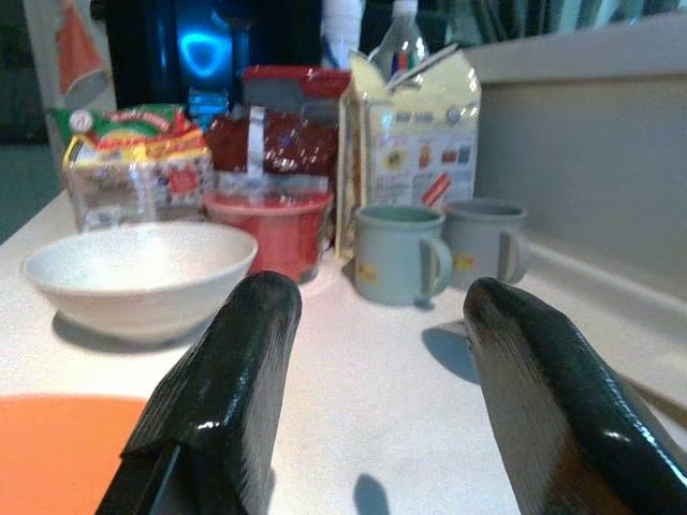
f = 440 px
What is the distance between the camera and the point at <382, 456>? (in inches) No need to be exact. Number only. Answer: 9
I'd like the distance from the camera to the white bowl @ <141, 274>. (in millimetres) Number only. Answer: 378
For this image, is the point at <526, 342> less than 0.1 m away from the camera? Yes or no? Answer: yes
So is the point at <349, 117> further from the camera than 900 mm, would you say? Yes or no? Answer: no
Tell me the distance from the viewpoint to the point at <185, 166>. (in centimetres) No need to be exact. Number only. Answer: 46
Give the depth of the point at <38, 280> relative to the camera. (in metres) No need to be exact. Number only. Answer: 0.28
